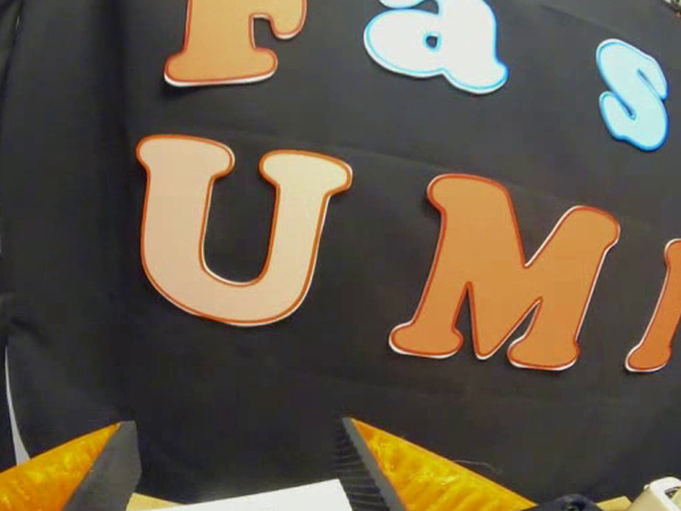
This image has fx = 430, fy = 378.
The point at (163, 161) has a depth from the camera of 567 mm.
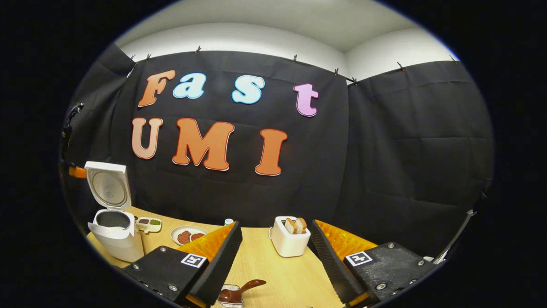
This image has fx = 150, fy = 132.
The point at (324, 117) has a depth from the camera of 980 mm.
